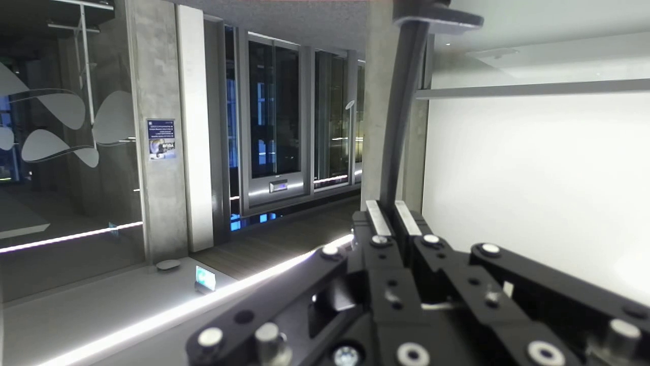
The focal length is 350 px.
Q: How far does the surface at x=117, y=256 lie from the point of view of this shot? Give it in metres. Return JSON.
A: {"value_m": 4.03}
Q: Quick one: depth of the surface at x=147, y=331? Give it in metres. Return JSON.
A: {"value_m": 2.42}
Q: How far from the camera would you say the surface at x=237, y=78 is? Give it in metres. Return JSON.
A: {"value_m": 4.96}
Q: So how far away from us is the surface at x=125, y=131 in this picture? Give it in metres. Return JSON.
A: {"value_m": 3.63}
